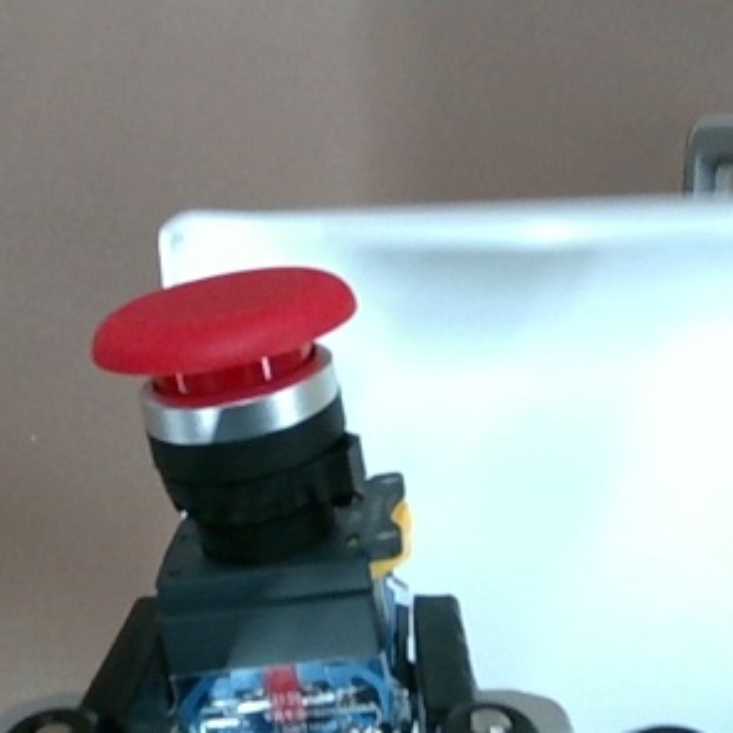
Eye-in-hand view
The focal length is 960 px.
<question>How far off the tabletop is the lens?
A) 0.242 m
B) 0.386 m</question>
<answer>B) 0.386 m</answer>
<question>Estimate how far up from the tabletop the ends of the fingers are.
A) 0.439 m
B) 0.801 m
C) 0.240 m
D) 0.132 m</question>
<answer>C) 0.240 m</answer>
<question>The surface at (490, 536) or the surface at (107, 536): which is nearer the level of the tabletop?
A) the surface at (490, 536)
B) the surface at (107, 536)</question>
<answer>B) the surface at (107, 536)</answer>
